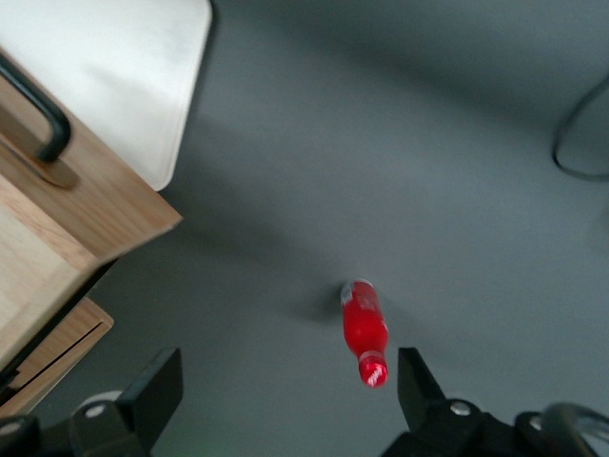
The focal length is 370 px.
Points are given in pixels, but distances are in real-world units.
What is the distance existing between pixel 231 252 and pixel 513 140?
417mm

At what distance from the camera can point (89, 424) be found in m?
0.092

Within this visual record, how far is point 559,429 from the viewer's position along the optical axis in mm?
85

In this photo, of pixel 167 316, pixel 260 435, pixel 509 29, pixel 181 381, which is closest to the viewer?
pixel 181 381

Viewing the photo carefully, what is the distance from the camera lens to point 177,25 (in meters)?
0.461

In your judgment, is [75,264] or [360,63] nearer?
[75,264]

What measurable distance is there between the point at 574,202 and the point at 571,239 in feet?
0.176

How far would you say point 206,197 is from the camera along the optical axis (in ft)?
1.691

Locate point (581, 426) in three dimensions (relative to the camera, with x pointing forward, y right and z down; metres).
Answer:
(0.106, 0.079, 0.057)

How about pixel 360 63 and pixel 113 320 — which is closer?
pixel 360 63

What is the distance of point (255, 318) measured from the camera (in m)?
0.560

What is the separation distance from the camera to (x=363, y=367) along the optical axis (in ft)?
1.207

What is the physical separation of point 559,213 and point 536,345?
206 millimetres

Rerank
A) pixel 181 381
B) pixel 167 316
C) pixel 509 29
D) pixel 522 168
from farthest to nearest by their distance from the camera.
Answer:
pixel 167 316
pixel 522 168
pixel 509 29
pixel 181 381

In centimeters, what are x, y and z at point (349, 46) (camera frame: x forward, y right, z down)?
(46.2, 5.1, -23.1)

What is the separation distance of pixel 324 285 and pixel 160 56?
15.01 inches

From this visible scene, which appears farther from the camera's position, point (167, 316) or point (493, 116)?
point (167, 316)

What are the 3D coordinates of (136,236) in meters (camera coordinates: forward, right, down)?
(0.271, -0.128, 0.006)

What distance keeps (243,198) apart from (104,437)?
442 millimetres

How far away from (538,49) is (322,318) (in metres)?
0.462

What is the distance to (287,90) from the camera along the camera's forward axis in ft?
1.566

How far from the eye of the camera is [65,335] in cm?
48.7

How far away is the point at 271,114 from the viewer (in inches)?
19.11
